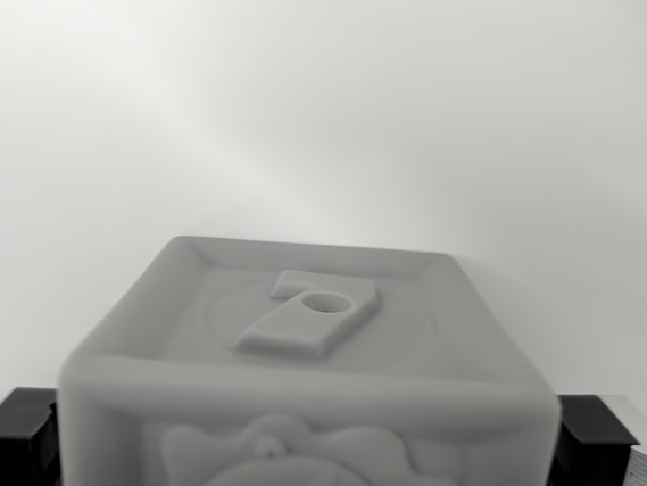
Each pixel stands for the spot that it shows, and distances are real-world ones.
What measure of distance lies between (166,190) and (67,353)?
0.039 metres

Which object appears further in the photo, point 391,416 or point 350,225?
point 350,225

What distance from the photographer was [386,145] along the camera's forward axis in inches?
4.14

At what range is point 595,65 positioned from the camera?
0.102 meters

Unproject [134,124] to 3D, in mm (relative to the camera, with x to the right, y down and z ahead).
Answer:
(-34, -21, 104)

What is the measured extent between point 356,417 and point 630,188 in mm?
74

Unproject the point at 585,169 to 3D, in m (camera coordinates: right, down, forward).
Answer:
(0.048, -0.013, 0.106)

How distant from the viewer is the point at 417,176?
0.107 m

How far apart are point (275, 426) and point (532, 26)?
0.079 meters

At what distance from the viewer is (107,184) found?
0.106m

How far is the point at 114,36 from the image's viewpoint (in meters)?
0.100

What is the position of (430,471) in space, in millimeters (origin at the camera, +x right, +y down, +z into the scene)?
(13, 27, 69)

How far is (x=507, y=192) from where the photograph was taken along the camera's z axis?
4.23 inches

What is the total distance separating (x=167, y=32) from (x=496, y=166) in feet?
0.206

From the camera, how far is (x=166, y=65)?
10.1 cm

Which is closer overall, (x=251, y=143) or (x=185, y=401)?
(x=185, y=401)

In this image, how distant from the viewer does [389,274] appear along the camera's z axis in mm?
108

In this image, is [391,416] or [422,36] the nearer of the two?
[391,416]

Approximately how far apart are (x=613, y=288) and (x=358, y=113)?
6.0cm

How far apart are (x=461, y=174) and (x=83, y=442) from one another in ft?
0.248

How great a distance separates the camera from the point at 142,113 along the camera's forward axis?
10.3cm
